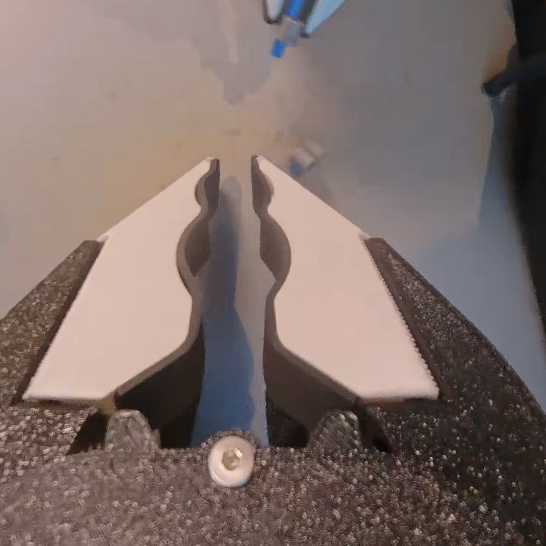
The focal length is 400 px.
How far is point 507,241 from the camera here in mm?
238

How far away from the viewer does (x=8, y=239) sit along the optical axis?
12.1cm

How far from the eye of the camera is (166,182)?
146 millimetres

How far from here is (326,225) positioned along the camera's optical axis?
102mm

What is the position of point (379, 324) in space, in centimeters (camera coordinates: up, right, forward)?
(-0.8, 2.0, 8.1)

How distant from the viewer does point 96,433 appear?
64 millimetres

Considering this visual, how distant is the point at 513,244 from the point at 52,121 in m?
0.243

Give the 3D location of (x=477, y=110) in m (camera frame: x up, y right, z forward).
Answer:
(0.099, 0.122, 0.239)

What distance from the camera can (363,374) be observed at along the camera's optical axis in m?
0.072

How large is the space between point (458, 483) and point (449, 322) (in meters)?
0.029

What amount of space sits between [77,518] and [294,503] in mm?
25

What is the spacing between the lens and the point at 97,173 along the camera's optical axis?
5.28 inches

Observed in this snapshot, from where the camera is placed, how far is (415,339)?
3.09 inches

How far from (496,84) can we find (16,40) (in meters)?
0.254

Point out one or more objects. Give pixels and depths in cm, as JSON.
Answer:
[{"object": "blue pin", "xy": [305, 157], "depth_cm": 17.8}]
